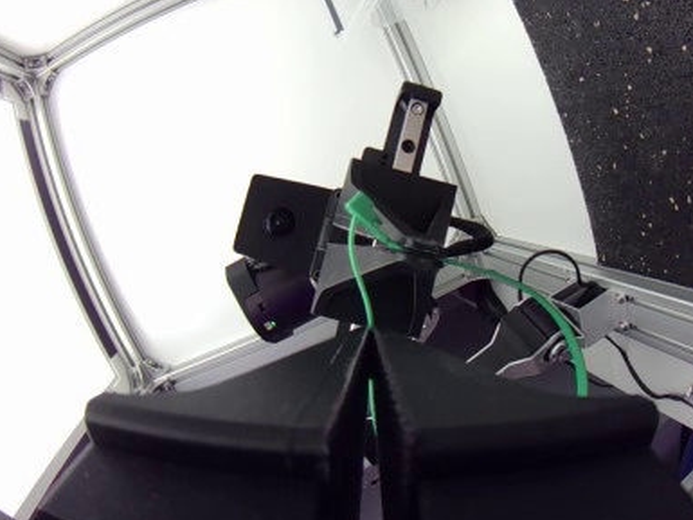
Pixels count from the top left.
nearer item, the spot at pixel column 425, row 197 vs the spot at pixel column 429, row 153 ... the spot at pixel column 425, row 197
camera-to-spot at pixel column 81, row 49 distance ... 24.5 inches
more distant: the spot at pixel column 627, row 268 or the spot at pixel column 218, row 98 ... the spot at pixel column 218, row 98
